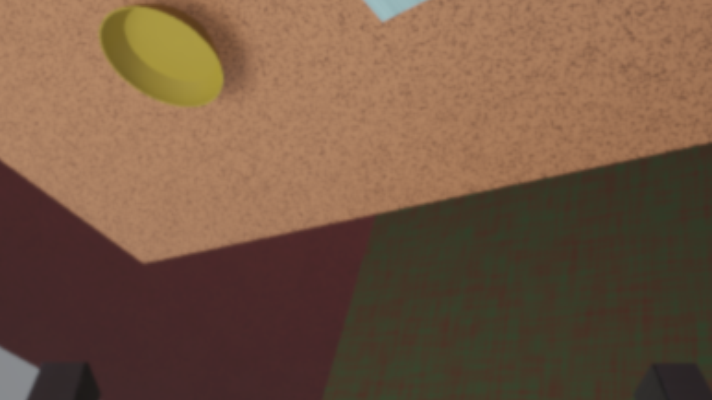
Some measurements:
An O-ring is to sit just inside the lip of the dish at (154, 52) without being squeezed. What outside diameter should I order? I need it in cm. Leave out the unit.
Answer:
7.4
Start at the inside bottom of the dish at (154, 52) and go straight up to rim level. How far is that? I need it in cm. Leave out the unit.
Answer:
1.4
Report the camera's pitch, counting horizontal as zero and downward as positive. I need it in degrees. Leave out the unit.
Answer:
34
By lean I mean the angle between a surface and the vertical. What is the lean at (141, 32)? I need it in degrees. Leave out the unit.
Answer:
90
